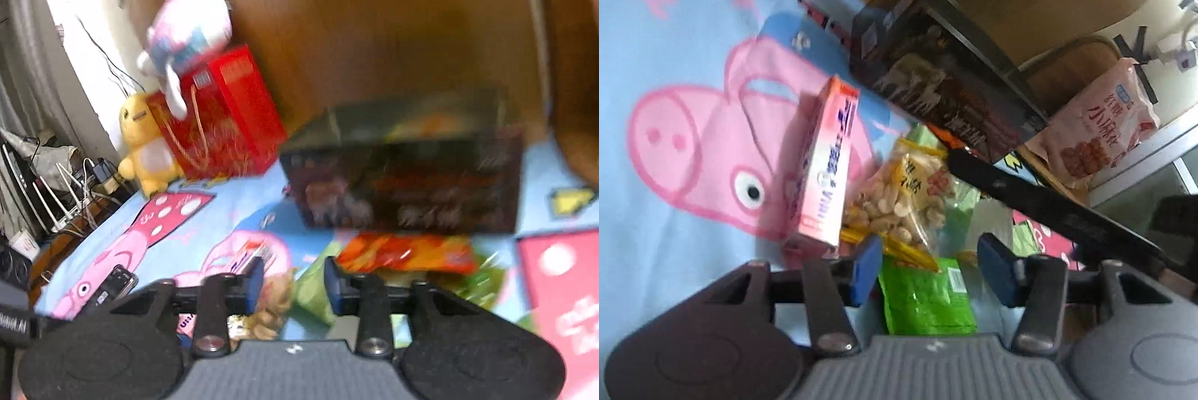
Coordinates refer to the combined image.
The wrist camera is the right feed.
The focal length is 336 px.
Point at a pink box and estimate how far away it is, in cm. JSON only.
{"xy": [827, 168], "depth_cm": 16.1}
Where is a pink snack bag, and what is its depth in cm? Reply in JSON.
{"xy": [1099, 128], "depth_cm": 49.5}
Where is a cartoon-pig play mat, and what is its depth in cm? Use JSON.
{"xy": [679, 42], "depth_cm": 13.9}
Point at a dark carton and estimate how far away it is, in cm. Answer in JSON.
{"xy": [949, 91], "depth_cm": 28.3}
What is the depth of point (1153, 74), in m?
0.545
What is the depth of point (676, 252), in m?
0.099
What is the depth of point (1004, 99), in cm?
30.1
